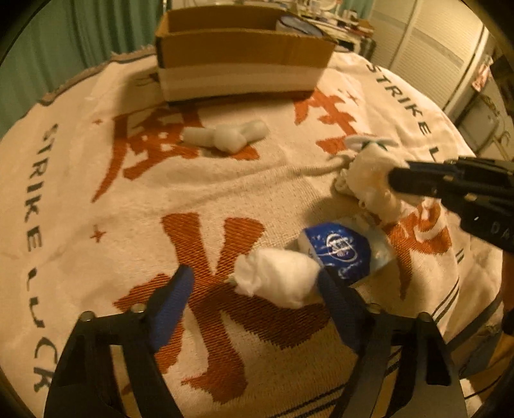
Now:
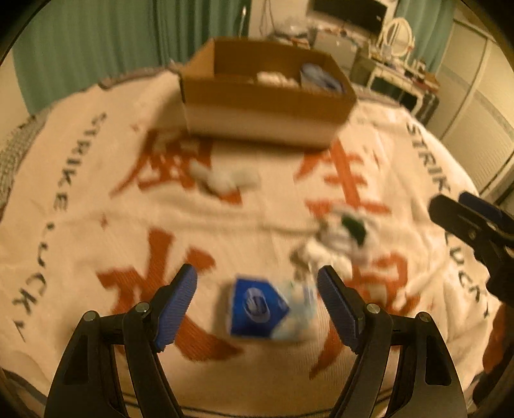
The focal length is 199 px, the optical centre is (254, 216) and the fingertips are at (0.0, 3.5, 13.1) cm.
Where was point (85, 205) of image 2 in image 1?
[63, 226]
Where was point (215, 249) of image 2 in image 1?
[255, 211]
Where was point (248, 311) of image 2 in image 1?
[337, 257]
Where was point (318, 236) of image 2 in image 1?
[344, 167]
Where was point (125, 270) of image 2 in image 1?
[151, 280]
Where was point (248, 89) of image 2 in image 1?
[236, 37]
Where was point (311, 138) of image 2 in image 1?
[300, 82]
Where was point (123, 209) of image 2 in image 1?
[116, 208]
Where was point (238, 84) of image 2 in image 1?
[225, 33]
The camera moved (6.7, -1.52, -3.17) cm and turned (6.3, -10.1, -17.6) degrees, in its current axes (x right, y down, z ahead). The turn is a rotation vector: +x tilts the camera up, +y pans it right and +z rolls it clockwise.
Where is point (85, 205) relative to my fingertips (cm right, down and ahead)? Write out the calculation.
In image 1: (63, 226)
Lens distortion: too large to triangulate
Estimated depth ≈ 20.6 cm
Right of the camera ≈ -24.2 cm
Down from the camera ≈ -1.6 cm
From the fingertips = (right, down, depth) − fingertips = (-24.2, -1.6, 20.6) − (0.0, 3.5, 13.1) = (-24.2, -5.1, 7.5) cm
If I closed now, would that point be between the fingertips? no
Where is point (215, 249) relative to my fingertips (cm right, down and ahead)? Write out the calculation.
In image 1: (255, 211)
Lens distortion: small
With the camera's turn undone = (255, 211) rotated by (-6.3, 10.1, 17.6) degrees = (288, 239)
Shift in x = 288 − 215 = 73 px
Pixels from centre = 288 − 254 = 34 px
Depth = (focal length × move right − pixels from centre × move ahead) / shift = (199 × 6.7 − 34 × (-3.17)) / 73 = (1333.3 − (-107.78)) / 73 = 1441.08 / 73 = 19.7 cm
Right of the camera ≈ -4.0 cm
Down from the camera ≈ 3.4 cm
From the fingertips = (right, down, depth) − fingertips = (-4.0, 3.4, 19.7) − (0.0, 3.5, 13.1) = (-4.0, -0.1, 6.6) cm
If I closed now, would that point be between the fingertips? no
